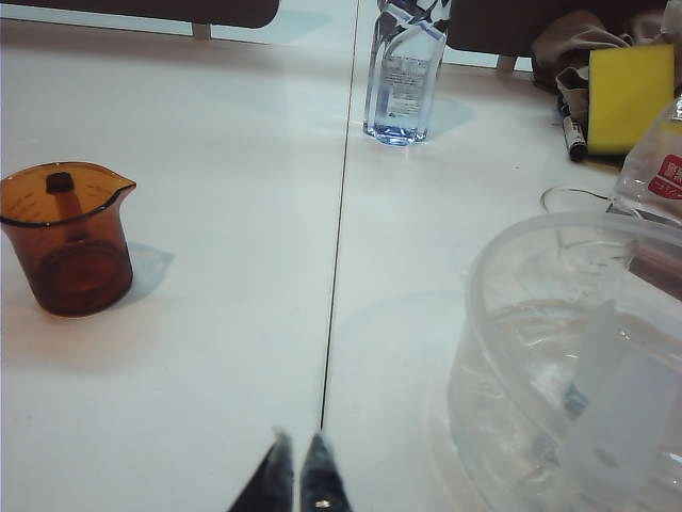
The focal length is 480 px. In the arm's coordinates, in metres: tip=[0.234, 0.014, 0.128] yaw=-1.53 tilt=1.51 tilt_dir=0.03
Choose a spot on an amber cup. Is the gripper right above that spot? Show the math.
Amber cup: pixel (66, 240)
Spot straight below the gripper: below the picture
Error right in the picture ≈ -0.121 m
Error up in the picture ≈ 0.131 m
Picture right, in the arm's axes = (cos(yaw), sin(yaw)) = (cos(-1.53), sin(-1.53)) = (0.041, -0.999)
Picture up, in the arm's axes = (-sin(yaw), cos(yaw)) = (0.999, 0.041)
Move = error right * picture right + error up * picture up = -0.121 * (0.041, -0.999) + 0.131 * (0.999, 0.041) = (0.126, 0.126) m
Target = tip + move = (0.234, 0.014) + (0.126, 0.126) = (0.360, 0.140) m
Length of the move = sqrt(0.126^2 + 0.126^2) = 0.178 m
Lined up (within 0.02 m)? 0.178 >= 0.02, so no
